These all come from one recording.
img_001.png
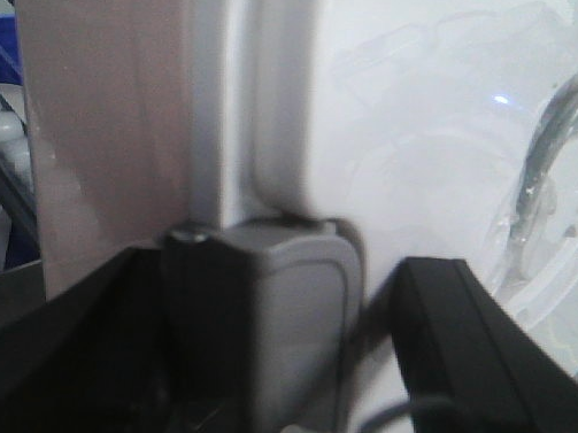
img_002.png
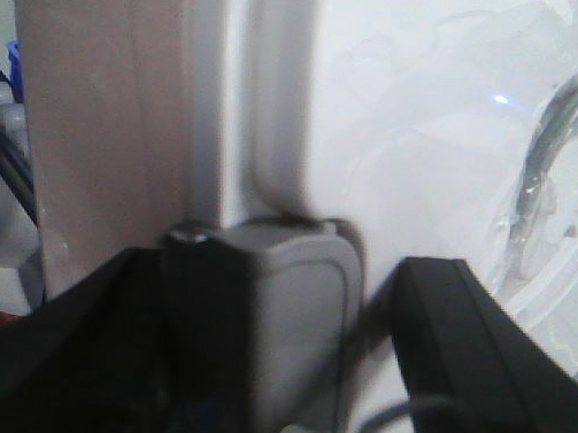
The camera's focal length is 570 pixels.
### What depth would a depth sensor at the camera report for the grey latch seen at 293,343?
95 millimetres

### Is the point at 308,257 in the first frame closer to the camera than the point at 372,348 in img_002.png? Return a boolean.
true

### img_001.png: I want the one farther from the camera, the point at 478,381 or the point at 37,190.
the point at 37,190

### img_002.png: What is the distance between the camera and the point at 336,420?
120 millimetres

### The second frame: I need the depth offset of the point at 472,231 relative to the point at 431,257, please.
30 millimetres

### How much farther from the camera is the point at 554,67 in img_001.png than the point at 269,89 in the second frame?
54 millimetres

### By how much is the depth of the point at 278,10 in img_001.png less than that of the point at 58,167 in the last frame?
35 millimetres

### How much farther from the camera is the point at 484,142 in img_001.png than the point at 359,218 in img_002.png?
27 millimetres

